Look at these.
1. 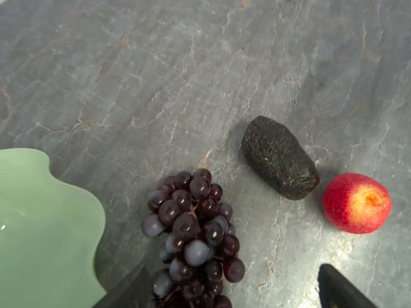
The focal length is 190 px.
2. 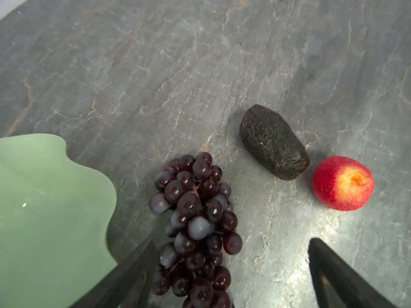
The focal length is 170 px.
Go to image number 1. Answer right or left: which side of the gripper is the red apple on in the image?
Right
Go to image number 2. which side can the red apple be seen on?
Right
